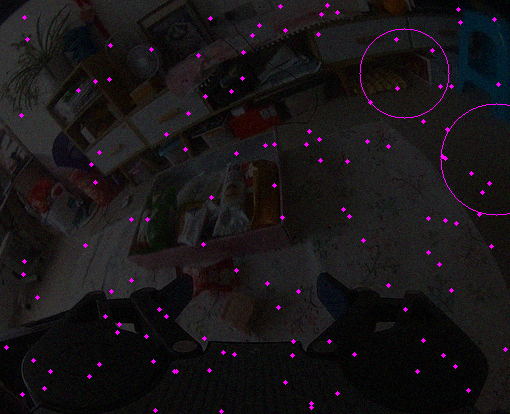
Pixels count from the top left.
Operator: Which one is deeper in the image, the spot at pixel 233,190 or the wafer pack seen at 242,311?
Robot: The spot at pixel 233,190.
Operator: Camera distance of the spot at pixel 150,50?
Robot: 80.5 centimetres.
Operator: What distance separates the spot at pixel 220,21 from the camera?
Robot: 83.8 centimetres.
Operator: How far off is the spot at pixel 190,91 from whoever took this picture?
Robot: 90.0 centimetres.
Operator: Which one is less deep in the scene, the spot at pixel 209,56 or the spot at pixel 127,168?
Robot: The spot at pixel 209,56.
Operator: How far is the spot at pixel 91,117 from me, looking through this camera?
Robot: 102.7 centimetres.
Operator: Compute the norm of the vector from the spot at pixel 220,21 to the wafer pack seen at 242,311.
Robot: 122.1 centimetres.
